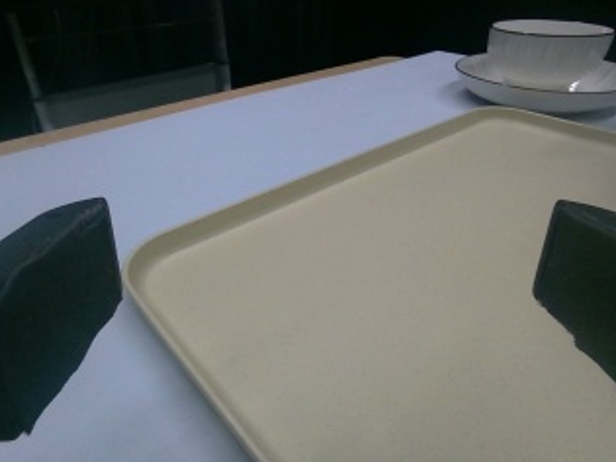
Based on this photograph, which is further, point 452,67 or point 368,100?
point 452,67

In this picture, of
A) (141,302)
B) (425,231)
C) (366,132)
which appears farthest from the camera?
(366,132)

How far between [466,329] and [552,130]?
10.91 inches

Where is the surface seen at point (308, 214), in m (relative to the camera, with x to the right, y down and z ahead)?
(0.000, -0.011, 0.271)

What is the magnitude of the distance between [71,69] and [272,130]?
149.0 centimetres

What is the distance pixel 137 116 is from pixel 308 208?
323mm

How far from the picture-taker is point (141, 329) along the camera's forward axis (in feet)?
0.624

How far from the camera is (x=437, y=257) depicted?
0.769 ft

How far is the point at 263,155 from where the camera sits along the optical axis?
13.96 inches

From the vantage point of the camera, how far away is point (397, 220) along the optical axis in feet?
0.873

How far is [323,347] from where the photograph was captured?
7.13 inches

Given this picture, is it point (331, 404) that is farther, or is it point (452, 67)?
point (452, 67)

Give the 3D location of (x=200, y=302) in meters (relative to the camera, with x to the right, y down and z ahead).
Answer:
(-0.052, 0.034, 0.204)

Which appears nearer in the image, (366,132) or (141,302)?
(141,302)

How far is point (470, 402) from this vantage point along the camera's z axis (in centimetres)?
15.9

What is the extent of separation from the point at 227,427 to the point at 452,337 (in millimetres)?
102

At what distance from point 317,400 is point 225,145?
10.48 inches

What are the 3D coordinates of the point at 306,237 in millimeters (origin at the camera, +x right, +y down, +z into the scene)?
(-1, 4, 249)

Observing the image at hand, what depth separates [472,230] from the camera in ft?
0.841

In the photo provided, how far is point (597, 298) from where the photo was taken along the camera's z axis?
0.242ft

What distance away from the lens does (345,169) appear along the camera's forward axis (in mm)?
308

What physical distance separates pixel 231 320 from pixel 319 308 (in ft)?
0.135

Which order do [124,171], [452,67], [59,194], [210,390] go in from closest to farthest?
[210,390] → [59,194] → [124,171] → [452,67]
